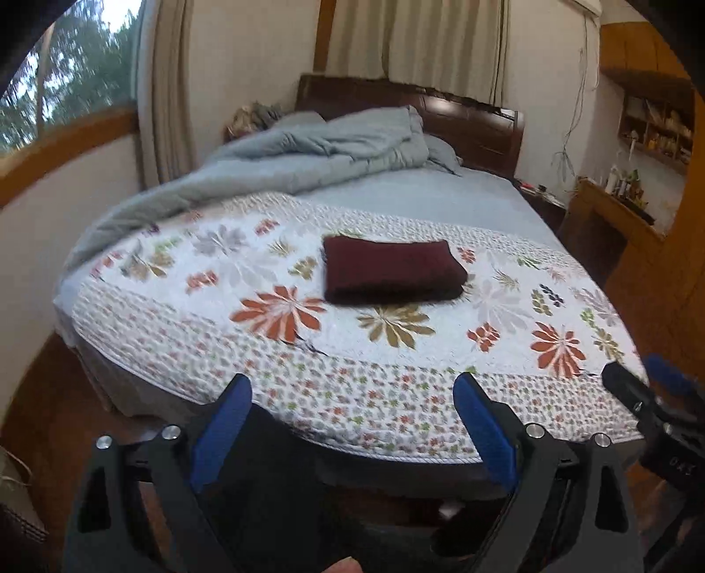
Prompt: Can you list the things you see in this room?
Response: I see a bed with a headboard, a floral cover, a rumpled grey duvet, a folded maroon cloth, curtains, a window and wooden shelves with small items.

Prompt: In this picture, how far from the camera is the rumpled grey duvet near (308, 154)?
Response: 113.6 cm

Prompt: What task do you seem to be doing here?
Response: Folding or handling cloth on a bed.

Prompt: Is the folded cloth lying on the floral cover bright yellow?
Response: No, the folded cloth on the floral cover is dark maroon.

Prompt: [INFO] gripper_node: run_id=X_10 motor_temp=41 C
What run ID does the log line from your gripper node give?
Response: The log line gives the run ID as X_10.

